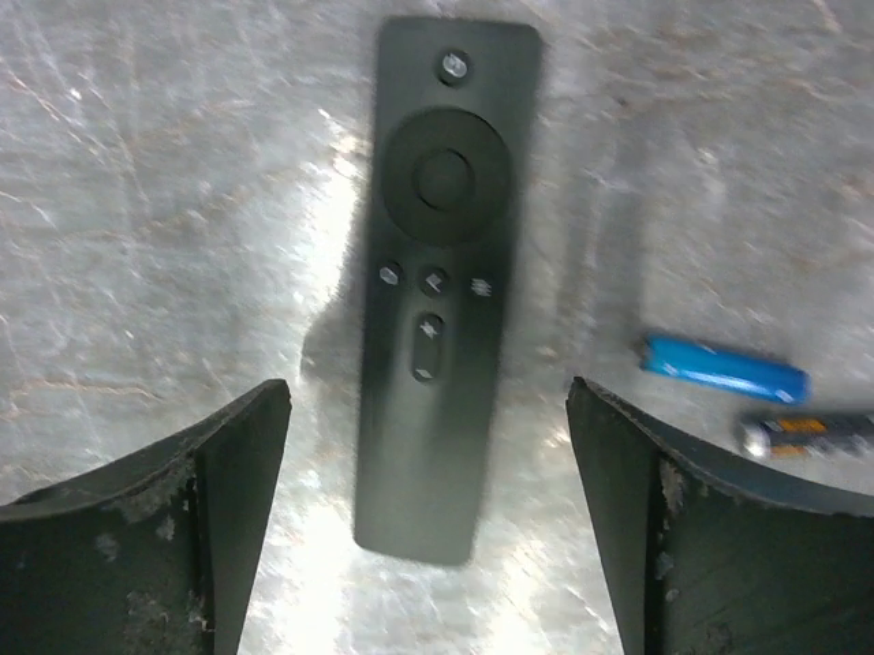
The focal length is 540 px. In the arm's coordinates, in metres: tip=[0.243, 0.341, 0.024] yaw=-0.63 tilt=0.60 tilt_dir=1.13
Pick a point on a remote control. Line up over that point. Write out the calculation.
Remote control: at (456, 81)
Where the gripper would land: (426, 393)
Offset right in the picture ≈ 0.008 m
Offset up in the picture ≈ 0.079 m
Picture right, in the arm's axes = (cos(yaw), sin(yaw)) = (cos(-0.63), sin(-0.63)) = (0.808, -0.589)
Picture up, in the arm's axes = (-sin(yaw), cos(yaw)) = (0.589, 0.808)
Move = offset right × picture right + offset up × picture up = 0.008 × (0.808, -0.589) + 0.079 × (0.589, 0.808) = (0.053, 0.059) m
Goal = tip + move = (0.243, 0.341) + (0.053, 0.059) = (0.296, 0.400) m
Distance to move = √(0.053² + 0.059²) = 0.079 m
Lined up before the move (within 0.02 m)? 0.079 ≥ 0.02, so no
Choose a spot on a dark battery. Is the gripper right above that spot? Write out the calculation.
Dark battery: at (779, 437)
Where the gripper would land: (426, 393)
Offset right in the picture ≈ 0.096 m
Offset up in the picture ≈ -0.012 m
Picture right, in the arm's axes = (cos(yaw), sin(yaw)) = (cos(-0.63), sin(-0.63)) = (0.808, -0.589)
Picture up, in the arm's axes = (-sin(yaw), cos(yaw)) = (0.589, 0.808)
Move = offset right × picture right + offset up × picture up = 0.096 × (0.808, -0.589) + (-0.012) × (0.589, 0.808) = (0.071, -0.066) m
Goal = tip + move = (0.243, 0.341) + (0.071, -0.066) = (0.314, 0.275) m
Distance to move = √(0.071² + (-0.066)²) = 0.097 m
Lined up (within 0.02 m)? 0.097 ≥ 0.02, so no
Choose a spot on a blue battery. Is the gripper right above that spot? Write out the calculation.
Blue battery: at (675, 358)
Where the gripper would land: (426, 393)
Offset right in the picture ≈ 0.066 m
Offset up in the picture ≈ 0.012 m
Picture right, in the arm's axes = (cos(yaw), sin(yaw)) = (cos(-0.63), sin(-0.63)) = (0.808, -0.589)
Picture up, in the arm's axes = (-sin(yaw), cos(yaw)) = (0.589, 0.808)
Move = offset right × picture right + offset up × picture up = 0.066 × (0.808, -0.589) + 0.012 × (0.589, 0.808) = (0.060, -0.029) m
Goal = tip + move = (0.243, 0.341) + (0.060, -0.029) = (0.303, 0.312) m
Distance to move = √(0.060² + (-0.029)²) = 0.067 m
Lined up (within 0.02 m)? 0.067 ≥ 0.02, so no
